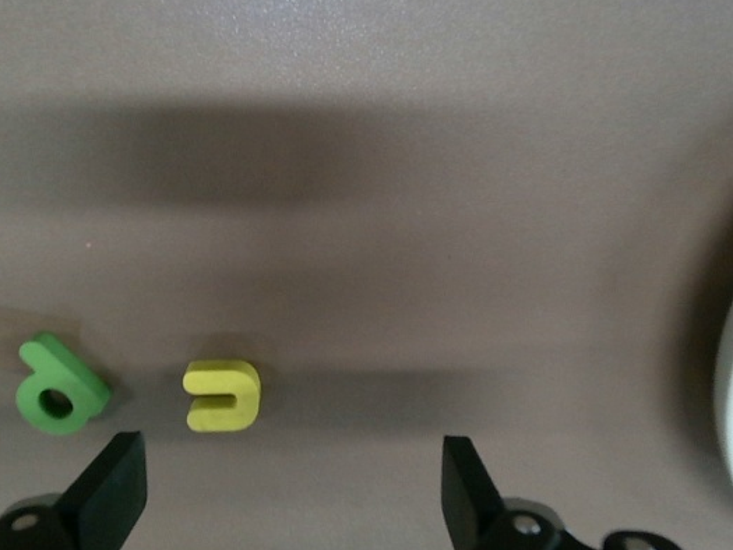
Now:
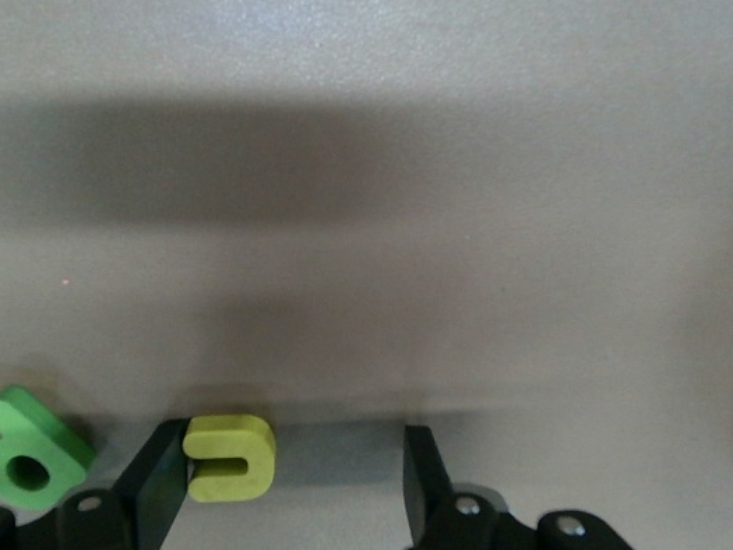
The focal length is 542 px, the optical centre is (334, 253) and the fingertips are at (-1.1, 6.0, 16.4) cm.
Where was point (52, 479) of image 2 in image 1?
[74, 409]
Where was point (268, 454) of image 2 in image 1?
[254, 391]
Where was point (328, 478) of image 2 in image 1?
[306, 413]
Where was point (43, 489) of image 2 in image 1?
[67, 417]
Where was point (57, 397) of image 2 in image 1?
[80, 341]
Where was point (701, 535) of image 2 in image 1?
[623, 473]
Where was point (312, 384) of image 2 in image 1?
[292, 335]
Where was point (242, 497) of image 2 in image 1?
[231, 428]
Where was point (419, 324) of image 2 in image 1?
[381, 288]
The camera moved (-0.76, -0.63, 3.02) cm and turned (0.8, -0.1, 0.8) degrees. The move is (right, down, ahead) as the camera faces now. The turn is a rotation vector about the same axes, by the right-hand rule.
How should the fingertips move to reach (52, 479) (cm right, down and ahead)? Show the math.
Same point in image 1: (74, 409)
Lens distortion: small
With the camera's turn undone = (74, 409) rotated by (-0.8, 0.1, -0.8) degrees = (76, 421)
Parallax in y = 421 - 479 = -58 px
Pixels from centre = 421 - 253 = 168 px
Depth = (focal length * move down - pixels from centre * move ahead) / parallax = (542 * (-0.63) - 168 * 3.02) / (-58) = (-341.46 - 507.36) / (-58) = -848.82 / (-58) = 14.6 cm
Right of the camera ≈ -7.7 cm
Down from the camera ≈ 6.2 cm
From the fingertips = (right, down, depth) - fingertips = (-7.7, 6.2, 14.6) - (-1.1, 6.0, 16.4) = (-6.6, 0.2, -1.8) cm
Between the fingers? no
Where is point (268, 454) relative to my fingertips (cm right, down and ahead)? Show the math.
Same point in image 1: (254, 391)
Lens distortion: small
With the camera's turn undone = (254, 391) rotated by (-0.8, 0.1, -0.8) degrees = (257, 400)
Parallax in y = 400 - 454 = -54 px
Pixels from centre = 400 - 253 = 147 px
Depth = (focal length * move down - pixels from centre * move ahead) / parallax = (542 * (-0.63) - 147 * 3.02) / (-54) = (-341.46 - 443.94) / (-54) = -785.4 / (-54) = 14.5 cm
Right of the camera = (x - centre x) * depth / focal length = (268 - 334) * 14.5 / 542 = -1.8 cm
Down from the camera = (y - centre y) * depth / focal length = (454 - 253) * 14.5 / 542 = 5.4 cm
From the fingertips = (right, down, depth) - fingertips = (-1.8, 5.4, 14.5) - (-1.1, 6.0, 16.4) = (-0.7, -0.6, -1.9) cm
Between the fingers? yes
